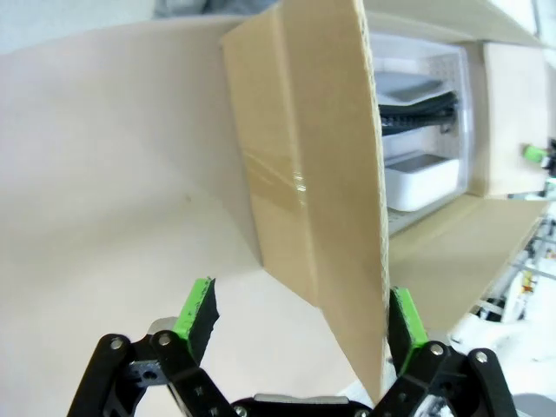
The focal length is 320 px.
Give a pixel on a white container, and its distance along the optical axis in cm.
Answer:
(421,182), 33.5 cm

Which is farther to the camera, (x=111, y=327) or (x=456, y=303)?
(x=111, y=327)

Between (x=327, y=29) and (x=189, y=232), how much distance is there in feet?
0.774

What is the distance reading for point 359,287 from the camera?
6.36 inches

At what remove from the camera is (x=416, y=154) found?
410 mm

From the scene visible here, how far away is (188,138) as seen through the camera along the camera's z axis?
281mm

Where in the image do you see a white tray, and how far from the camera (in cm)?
[452,65], 36.3 cm

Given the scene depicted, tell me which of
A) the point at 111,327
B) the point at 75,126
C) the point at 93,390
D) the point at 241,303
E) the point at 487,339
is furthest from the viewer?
the point at 487,339

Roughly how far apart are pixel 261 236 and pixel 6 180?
10.27 inches

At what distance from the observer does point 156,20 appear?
235 millimetres

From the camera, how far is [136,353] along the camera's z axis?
9.3cm

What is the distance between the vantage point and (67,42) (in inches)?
7.82

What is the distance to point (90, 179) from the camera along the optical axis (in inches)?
9.54

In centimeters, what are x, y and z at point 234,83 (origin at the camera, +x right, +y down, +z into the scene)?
(-4.1, -11.9, 27.1)

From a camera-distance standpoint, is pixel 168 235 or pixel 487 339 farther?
pixel 487 339

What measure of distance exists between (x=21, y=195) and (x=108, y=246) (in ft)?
0.316

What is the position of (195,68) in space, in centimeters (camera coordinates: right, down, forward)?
(-7.8, -13.5, 26.6)

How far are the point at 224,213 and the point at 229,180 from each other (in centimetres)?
3.4

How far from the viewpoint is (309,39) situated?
0.136 m
